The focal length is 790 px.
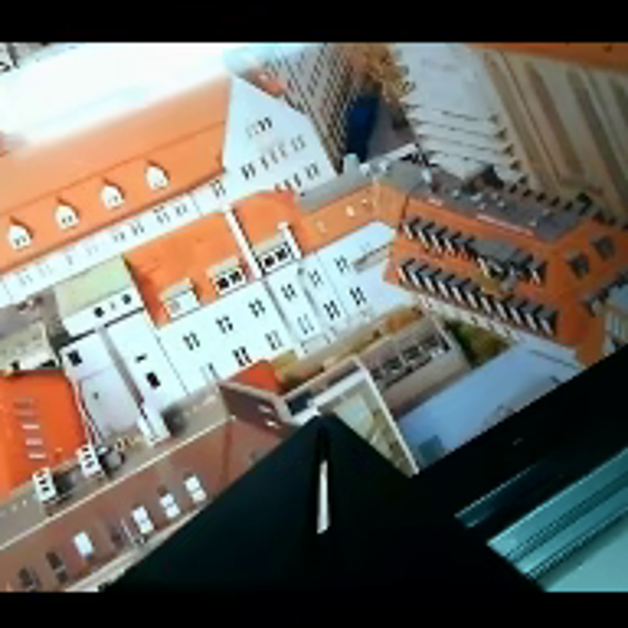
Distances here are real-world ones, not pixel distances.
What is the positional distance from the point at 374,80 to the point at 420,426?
0.708 feet

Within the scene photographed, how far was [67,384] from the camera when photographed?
16.39 inches

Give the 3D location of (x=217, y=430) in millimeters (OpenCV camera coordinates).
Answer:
(-54, 65, 434)

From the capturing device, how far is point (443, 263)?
490 mm

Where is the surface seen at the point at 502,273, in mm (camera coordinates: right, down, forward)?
(119, -26, 501)

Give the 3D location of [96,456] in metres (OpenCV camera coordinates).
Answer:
(-0.116, 0.076, 0.415)

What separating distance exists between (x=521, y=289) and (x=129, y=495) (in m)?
0.272

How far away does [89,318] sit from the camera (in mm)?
423

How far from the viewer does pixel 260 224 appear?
0.457 metres

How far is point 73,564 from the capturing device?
0.402 meters

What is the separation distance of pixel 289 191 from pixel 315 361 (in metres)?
0.101

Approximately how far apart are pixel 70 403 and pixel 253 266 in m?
0.127

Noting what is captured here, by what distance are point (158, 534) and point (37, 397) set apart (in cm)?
9.7

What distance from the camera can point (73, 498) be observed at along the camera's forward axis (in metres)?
0.409

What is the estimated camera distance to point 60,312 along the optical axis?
1.377 feet

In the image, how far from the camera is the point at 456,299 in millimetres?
490

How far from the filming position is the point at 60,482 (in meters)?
0.410
